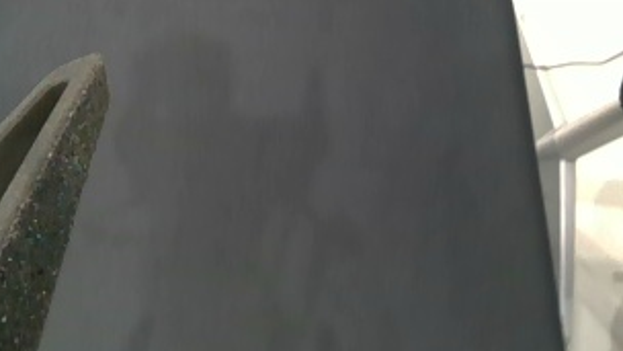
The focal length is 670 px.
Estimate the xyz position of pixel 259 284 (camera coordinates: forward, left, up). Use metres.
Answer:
(0.406, 0.031, -0.064)

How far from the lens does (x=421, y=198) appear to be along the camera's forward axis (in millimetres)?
442

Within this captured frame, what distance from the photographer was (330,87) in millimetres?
447

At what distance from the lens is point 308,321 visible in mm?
407

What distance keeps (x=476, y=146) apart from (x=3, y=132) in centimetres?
39.5

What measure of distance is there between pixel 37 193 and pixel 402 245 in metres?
0.355

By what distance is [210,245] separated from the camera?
0.405 m

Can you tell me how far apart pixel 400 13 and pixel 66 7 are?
0.753ft

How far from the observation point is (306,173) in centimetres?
42.9

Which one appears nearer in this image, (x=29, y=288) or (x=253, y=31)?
(x=29, y=288)

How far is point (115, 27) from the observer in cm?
42.3

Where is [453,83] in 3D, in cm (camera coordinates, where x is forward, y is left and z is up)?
(46.9, -10.0, 6.6)

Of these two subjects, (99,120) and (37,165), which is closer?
(37,165)

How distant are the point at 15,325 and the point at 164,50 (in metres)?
0.361

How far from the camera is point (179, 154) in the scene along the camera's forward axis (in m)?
0.413

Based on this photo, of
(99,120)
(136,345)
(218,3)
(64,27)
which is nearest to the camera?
(99,120)

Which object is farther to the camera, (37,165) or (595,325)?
(595,325)

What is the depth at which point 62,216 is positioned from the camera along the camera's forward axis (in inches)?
4.06

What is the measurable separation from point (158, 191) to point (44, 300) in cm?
31.4

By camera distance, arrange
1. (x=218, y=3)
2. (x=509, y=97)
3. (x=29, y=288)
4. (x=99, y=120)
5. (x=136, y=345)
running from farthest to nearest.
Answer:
(x=509, y=97) > (x=218, y=3) > (x=136, y=345) > (x=99, y=120) > (x=29, y=288)

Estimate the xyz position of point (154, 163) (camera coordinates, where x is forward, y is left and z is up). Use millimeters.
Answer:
(409, 96, 8)

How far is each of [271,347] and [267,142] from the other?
12.4 cm

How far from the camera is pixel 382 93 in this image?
45.4 cm
